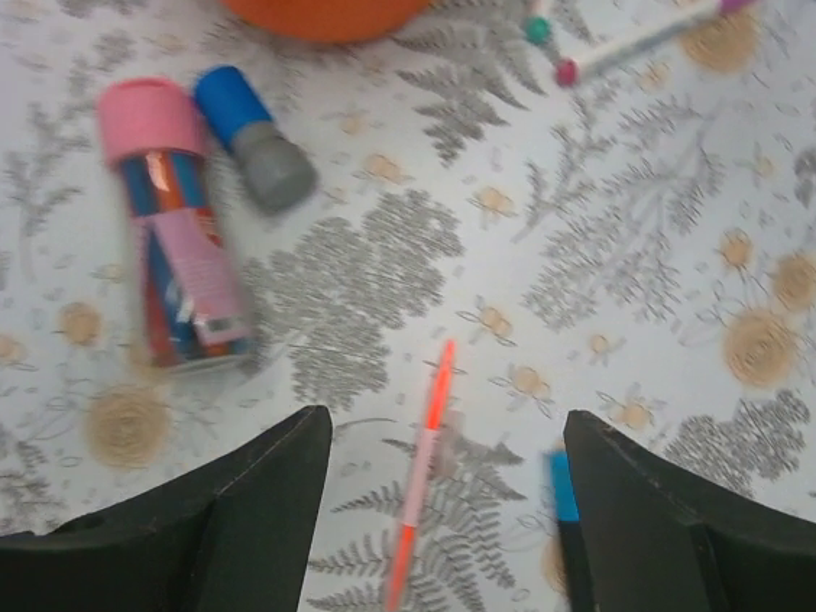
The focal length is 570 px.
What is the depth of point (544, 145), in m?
0.29
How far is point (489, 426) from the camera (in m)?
0.29
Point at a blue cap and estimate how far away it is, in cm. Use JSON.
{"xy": [229, 104], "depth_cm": 25.5}
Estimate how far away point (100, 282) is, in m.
0.28
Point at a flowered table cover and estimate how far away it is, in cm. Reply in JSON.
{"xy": [673, 246], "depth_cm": 29.8}
